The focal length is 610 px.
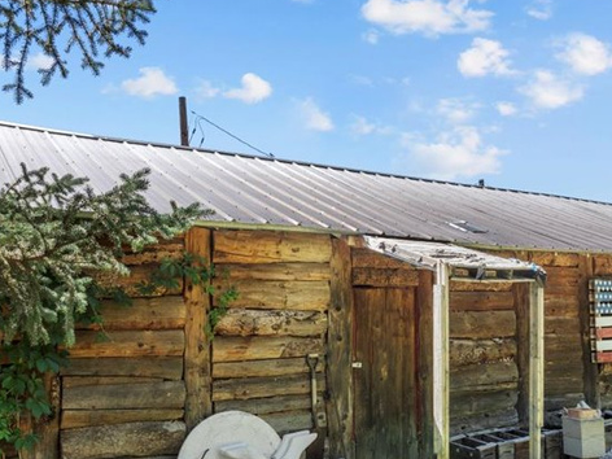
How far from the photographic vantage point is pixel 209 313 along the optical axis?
17.5 feet

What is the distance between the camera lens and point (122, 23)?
3.18m

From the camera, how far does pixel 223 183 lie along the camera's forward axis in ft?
23.5

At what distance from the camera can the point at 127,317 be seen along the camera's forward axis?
4976mm

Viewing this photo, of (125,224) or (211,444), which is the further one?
(211,444)

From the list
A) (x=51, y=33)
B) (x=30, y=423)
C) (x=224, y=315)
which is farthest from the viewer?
(x=224, y=315)

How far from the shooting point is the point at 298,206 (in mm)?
6653

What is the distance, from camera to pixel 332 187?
867cm

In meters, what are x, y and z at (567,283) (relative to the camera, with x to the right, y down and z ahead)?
(3.78, 0.81, 8.82)

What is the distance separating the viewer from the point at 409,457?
22.0ft

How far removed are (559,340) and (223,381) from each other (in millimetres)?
5414

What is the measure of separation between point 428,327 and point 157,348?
331 cm

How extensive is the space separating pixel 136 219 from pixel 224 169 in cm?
505

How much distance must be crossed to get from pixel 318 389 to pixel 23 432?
2667 millimetres

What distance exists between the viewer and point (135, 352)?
4.98 meters

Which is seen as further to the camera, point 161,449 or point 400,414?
point 400,414

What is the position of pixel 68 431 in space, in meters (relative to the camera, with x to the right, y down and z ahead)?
(-1.85, 1.57, 4.62)

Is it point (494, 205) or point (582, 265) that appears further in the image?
point (494, 205)

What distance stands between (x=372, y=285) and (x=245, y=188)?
1.84 m

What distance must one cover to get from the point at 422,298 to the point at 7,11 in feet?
16.9

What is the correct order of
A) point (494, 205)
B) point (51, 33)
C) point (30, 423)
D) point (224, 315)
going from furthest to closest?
point (494, 205) > point (224, 315) > point (30, 423) > point (51, 33)

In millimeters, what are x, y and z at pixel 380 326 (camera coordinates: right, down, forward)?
(820, 1081, 6658)

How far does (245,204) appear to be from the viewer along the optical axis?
6.14 metres
